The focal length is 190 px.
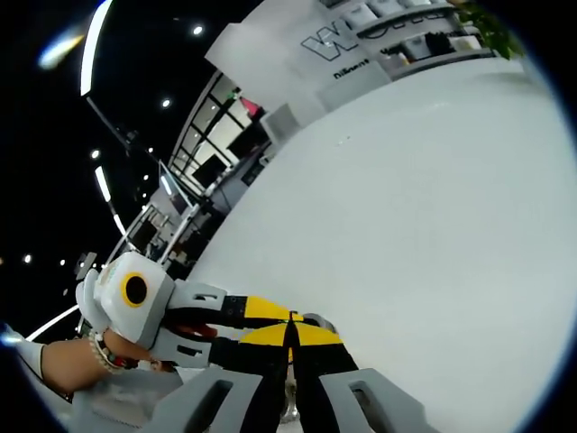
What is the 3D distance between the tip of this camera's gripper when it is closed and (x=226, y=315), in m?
0.058

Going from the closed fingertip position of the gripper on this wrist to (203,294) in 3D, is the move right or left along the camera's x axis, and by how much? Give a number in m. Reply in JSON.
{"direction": "left", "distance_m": 0.084}

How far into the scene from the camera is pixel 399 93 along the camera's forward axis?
0.429m

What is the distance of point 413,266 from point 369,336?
0.213 feet

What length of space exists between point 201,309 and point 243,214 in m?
0.431

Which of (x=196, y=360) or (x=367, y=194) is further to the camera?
(x=367, y=194)

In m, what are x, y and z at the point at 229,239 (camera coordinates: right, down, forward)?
(-0.162, 0.025, 0.484)

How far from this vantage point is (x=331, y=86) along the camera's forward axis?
897 mm

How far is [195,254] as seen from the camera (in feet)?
11.501

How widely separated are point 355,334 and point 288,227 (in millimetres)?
209

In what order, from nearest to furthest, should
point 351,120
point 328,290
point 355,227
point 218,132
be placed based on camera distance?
1. point 328,290
2. point 355,227
3. point 351,120
4. point 218,132

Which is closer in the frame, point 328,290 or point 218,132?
point 328,290

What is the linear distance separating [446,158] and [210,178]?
112.73 inches

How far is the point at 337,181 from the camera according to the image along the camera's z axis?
304 mm

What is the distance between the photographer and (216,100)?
2858 mm

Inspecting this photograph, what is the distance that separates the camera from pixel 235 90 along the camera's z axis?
8.824 ft

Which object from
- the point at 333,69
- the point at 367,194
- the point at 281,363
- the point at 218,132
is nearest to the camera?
the point at 281,363

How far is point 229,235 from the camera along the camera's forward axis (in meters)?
0.508

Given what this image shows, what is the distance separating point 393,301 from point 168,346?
187 millimetres

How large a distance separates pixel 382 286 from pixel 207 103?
4162mm

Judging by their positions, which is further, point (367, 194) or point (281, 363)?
point (367, 194)

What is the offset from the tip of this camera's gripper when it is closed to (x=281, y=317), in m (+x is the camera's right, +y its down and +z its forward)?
(-0.011, 0.005, 0.009)

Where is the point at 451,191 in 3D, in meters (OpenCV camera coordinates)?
(0.159, -0.038, 0.137)

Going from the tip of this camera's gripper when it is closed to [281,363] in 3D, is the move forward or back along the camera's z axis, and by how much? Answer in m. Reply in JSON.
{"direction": "back", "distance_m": 0.063}

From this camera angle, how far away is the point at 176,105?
262.3cm

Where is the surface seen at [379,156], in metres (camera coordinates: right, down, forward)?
(0.143, -0.119, 0.269)

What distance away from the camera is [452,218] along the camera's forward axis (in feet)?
0.402
